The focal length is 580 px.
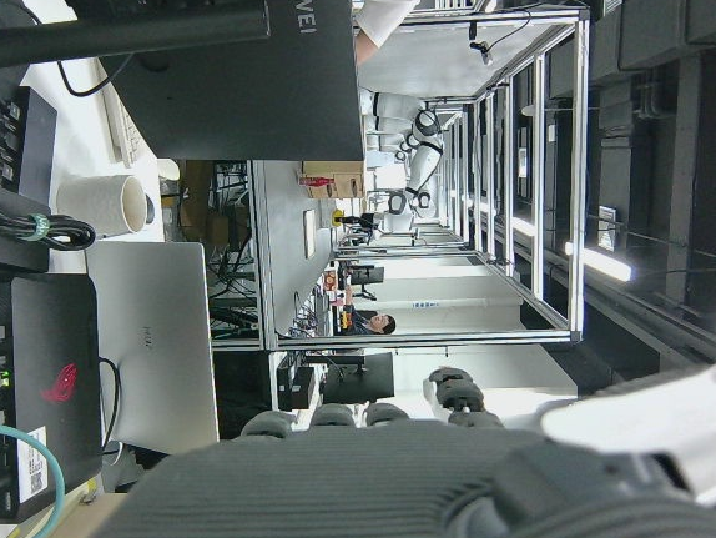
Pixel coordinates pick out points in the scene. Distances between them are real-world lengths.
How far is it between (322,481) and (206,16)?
0.552 m

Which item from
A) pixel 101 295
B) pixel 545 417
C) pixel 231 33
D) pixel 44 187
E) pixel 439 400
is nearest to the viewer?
pixel 545 417

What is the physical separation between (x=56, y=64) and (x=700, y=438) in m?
0.851

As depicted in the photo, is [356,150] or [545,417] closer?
[545,417]

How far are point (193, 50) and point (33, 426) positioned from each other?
1.526 feet

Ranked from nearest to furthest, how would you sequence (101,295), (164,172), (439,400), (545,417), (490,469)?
(490,469) < (545,417) < (439,400) < (101,295) < (164,172)

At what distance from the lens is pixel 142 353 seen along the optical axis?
2.802 ft

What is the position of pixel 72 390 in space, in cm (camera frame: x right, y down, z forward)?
(-35.0, 14.9, 70.2)

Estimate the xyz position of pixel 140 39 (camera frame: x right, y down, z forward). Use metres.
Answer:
(-0.212, -0.224, 0.564)

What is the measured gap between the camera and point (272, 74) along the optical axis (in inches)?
27.57

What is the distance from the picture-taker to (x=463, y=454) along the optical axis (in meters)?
0.097

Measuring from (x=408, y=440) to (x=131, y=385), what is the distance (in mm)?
852

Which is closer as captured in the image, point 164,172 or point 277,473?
point 277,473

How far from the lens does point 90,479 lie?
78.2 cm

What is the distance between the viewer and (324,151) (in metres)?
0.861

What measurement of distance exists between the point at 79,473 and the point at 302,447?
73.0cm

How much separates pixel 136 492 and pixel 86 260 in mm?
818

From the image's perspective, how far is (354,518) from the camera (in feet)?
0.275

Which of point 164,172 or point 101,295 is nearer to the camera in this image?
point 101,295

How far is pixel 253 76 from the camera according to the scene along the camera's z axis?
707mm

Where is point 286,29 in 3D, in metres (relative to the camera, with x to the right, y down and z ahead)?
(-0.079, -0.265, 0.644)

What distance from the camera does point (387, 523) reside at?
0.083 metres

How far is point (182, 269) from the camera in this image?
81.5 cm
